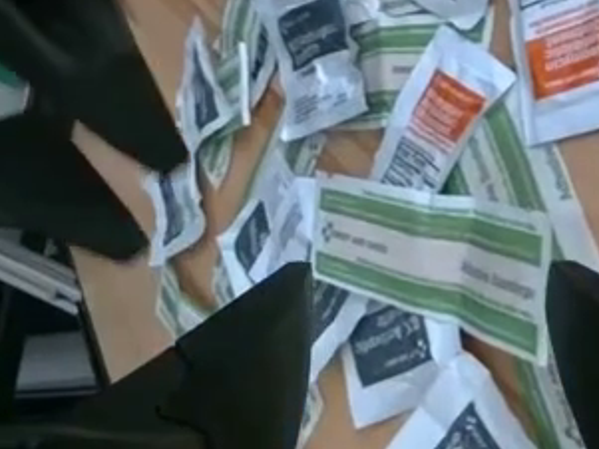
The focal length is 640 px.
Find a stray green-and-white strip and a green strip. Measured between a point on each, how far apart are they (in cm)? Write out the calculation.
Stray green-and-white strip: at (442, 255), depth ≈ 17.1 cm
Green strip: at (434, 297), depth ≈ 17.2 cm
Difference in the image plane ≈ 1.2 cm
Depth difference = 17.2 − 17.1 = 0.1 cm
Total distance = √(difference in the image plane² + depth difference²) = √(1.2² + 0.1²) = 1.2 cm
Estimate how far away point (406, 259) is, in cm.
18.1
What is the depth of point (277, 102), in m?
0.249
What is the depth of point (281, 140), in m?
0.240
